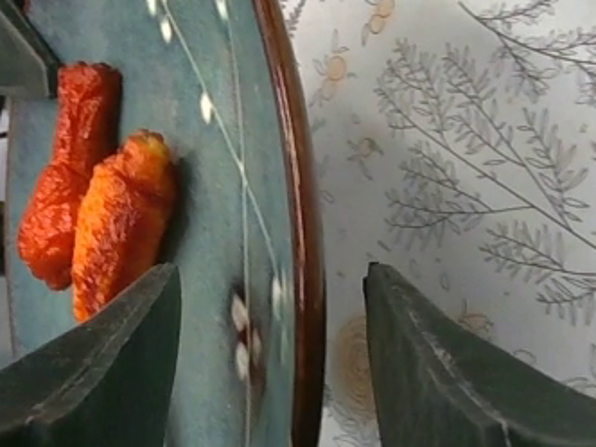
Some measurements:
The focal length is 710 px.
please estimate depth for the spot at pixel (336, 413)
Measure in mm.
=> 296 mm
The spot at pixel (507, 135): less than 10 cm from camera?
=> No
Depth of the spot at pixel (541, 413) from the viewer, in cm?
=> 7.3 cm
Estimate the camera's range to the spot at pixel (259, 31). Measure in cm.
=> 11.7 cm
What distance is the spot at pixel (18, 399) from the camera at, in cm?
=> 7.8 cm
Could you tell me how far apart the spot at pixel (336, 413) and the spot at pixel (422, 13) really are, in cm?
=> 16.5 cm
